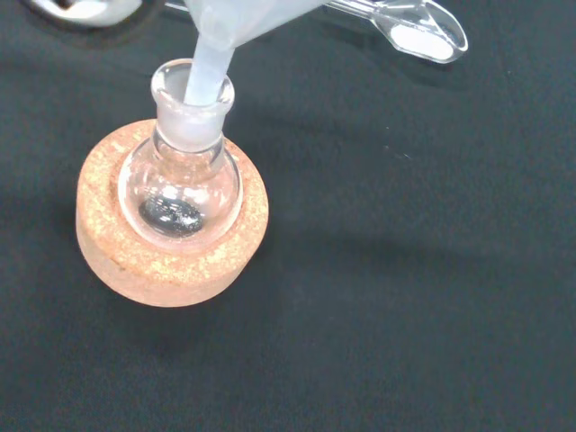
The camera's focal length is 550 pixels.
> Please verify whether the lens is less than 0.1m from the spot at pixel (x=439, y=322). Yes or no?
no
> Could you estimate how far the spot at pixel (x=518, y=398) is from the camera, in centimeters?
About 27.9cm.
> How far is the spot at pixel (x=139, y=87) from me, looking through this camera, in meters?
The camera is 0.282m from the spot at pixel (x=139, y=87).
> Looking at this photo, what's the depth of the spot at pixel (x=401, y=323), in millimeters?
Estimated at 274mm.
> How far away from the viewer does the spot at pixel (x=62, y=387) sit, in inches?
That's 8.2in.
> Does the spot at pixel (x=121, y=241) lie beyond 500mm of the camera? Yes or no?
no
